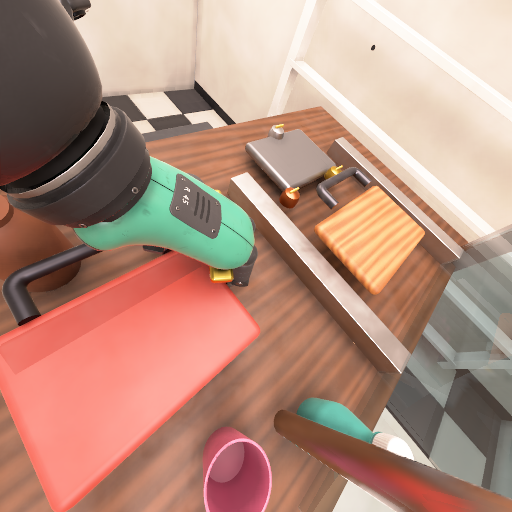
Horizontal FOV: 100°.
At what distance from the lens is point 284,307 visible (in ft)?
1.101

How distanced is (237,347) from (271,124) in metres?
0.567

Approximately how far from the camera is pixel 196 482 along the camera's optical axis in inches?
8.60

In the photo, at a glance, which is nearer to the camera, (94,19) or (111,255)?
(111,255)

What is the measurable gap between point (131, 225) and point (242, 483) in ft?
0.856

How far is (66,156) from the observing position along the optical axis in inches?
3.21

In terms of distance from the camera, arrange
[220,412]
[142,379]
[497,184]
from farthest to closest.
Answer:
[497,184], [220,412], [142,379]

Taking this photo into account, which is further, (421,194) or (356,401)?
(421,194)

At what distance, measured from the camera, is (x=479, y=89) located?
2.212 feet

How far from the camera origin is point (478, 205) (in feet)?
3.087

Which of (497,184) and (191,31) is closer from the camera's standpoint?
(497,184)

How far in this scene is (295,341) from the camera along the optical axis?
316mm

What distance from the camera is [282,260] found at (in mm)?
375

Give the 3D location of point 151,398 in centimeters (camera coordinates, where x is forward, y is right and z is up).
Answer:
(16.6, -8.2, -11.1)

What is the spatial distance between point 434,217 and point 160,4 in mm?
2036

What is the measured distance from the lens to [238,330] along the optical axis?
0.209m

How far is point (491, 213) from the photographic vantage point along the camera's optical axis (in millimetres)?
923

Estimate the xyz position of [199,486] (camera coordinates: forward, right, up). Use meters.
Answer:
(0.218, -0.058, -0.236)

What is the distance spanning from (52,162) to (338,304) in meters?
0.337

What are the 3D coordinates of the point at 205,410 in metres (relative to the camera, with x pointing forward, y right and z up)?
(0.247, -0.059, -0.179)

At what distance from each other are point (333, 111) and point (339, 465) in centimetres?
145.6

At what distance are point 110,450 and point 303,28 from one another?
142.9 cm

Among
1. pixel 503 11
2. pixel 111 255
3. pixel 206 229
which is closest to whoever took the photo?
pixel 206 229
